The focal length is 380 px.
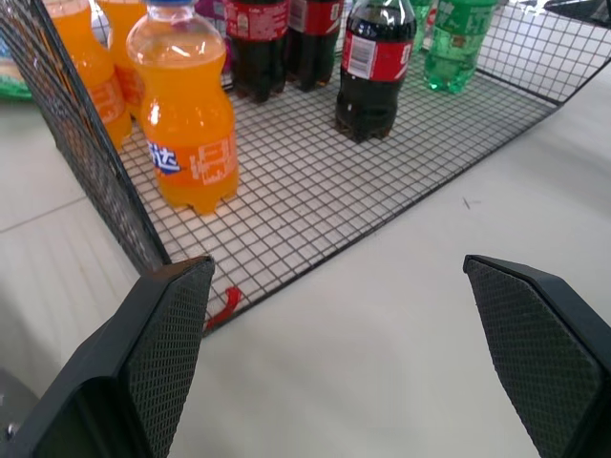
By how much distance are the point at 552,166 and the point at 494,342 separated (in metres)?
0.338

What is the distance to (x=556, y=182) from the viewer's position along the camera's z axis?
33.7 cm

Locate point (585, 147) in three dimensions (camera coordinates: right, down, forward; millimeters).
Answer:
(290, -89, 382)

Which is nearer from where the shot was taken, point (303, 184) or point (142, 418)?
point (142, 418)

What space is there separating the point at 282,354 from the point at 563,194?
0.287 m

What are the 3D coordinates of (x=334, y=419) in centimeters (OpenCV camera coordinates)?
(1.5, 9.4, 18.7)

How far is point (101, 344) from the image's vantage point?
6.3 cm

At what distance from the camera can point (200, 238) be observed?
27.0 cm

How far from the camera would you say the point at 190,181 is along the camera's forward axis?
0.262m

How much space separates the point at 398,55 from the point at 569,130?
0.770ft

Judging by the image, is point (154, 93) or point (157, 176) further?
point (157, 176)

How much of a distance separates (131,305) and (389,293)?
0.632ft

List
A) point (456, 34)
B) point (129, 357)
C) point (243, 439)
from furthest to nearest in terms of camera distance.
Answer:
point (456, 34), point (243, 439), point (129, 357)

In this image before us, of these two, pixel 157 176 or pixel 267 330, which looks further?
pixel 157 176

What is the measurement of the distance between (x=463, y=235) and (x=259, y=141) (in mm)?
203

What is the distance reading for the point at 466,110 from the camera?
0.426 m

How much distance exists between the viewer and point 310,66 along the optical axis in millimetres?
411

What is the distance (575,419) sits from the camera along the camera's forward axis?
6.3 cm

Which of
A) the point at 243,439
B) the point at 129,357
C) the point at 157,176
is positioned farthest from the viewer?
the point at 157,176

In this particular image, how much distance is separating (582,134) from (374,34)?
270mm

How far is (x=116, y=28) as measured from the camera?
0.926 ft

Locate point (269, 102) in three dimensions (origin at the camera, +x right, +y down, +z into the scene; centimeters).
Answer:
(-4.0, -14.5, 41.4)

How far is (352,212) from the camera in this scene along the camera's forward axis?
296 mm
